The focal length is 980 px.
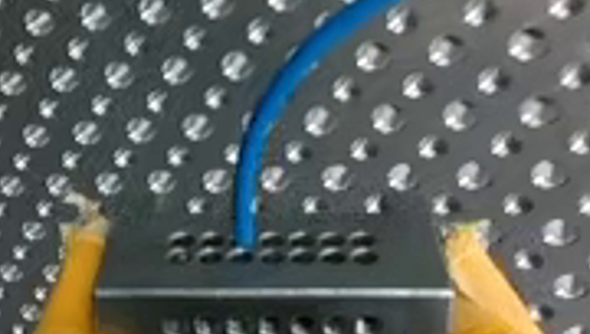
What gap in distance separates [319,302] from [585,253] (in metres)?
0.183

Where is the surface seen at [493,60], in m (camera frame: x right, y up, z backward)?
(0.050, 0.027, -0.252)

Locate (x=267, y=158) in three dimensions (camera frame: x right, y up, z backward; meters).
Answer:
(-0.008, 0.002, -0.293)

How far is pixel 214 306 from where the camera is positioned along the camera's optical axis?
0.113 metres

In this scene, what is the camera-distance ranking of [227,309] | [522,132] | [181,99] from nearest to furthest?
[227,309] → [522,132] → [181,99]

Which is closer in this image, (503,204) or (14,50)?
(503,204)

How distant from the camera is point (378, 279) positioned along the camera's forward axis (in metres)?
0.114

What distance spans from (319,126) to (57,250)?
0.397ft

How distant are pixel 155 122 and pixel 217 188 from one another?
0.029m

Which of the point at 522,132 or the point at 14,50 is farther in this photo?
the point at 14,50

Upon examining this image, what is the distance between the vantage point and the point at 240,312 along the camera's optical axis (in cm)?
11.3

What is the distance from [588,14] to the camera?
236 millimetres

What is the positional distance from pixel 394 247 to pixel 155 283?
0.029 metres

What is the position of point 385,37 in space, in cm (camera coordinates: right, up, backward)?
(2.3, 3.4, -25.7)

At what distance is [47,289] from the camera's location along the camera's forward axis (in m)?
0.364

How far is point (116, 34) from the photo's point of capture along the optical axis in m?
0.283

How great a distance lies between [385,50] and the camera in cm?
26.0

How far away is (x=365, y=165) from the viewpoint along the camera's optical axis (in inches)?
11.16

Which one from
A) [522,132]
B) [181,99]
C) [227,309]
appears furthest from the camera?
[181,99]

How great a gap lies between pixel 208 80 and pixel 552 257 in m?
0.110

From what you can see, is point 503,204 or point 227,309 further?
point 503,204

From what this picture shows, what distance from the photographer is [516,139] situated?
0.265 m

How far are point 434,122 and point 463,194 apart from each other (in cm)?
2.5
